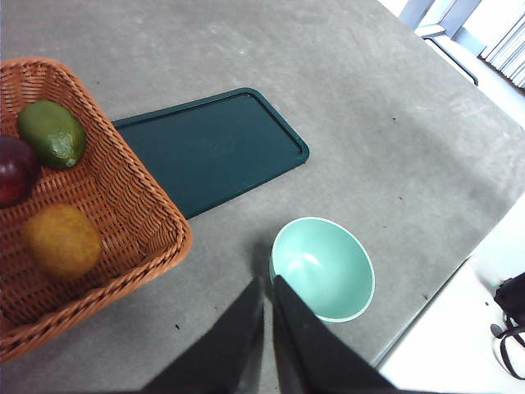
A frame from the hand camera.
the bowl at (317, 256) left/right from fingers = Right 5.9 centimeters
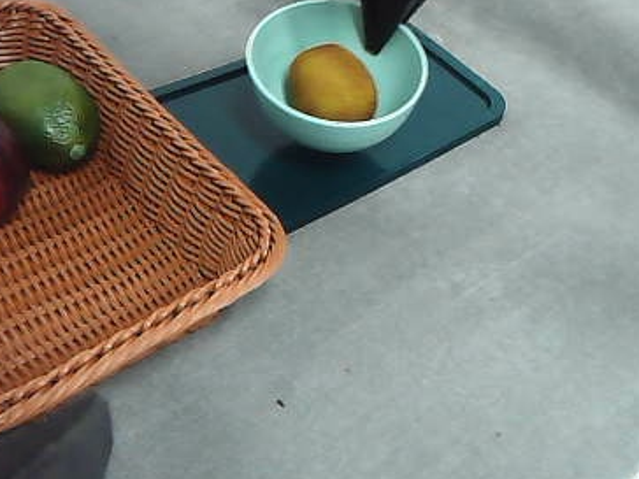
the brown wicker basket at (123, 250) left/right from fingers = Left 17.1 centimeters
